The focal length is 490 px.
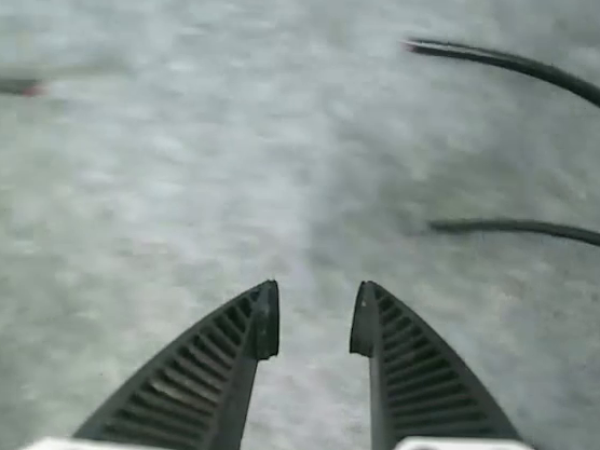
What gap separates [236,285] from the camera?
0.176 m

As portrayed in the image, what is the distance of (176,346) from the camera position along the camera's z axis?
0.337ft

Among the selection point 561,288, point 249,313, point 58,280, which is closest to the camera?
point 249,313

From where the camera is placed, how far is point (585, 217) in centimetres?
15.2

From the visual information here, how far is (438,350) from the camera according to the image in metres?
0.102

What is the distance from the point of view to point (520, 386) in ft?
0.521

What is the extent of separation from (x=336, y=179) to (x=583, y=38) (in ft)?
0.287

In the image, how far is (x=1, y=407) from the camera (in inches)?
7.77

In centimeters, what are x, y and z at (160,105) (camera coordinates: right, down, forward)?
(-5.1, -4.4, 17.8)

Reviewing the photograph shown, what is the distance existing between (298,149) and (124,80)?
7.0 cm

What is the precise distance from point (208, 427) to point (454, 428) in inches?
1.63

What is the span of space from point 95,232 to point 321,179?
3.46 inches

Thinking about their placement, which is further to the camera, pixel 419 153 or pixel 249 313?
pixel 419 153

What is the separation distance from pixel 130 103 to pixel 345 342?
0.116m

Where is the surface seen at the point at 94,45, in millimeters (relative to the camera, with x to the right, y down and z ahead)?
(-76, -66, 181)

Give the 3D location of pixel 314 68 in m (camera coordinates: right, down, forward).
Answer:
(0.005, -0.054, 0.167)

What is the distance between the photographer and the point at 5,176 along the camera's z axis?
0.627 feet

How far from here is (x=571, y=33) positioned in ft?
0.493

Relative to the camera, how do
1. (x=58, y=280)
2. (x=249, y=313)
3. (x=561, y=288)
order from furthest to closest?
1. (x=58, y=280)
2. (x=561, y=288)
3. (x=249, y=313)

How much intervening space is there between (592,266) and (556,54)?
0.219 feet

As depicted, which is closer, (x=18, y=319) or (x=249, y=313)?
(x=249, y=313)

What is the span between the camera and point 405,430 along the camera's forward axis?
84mm

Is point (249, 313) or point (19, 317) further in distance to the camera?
point (19, 317)
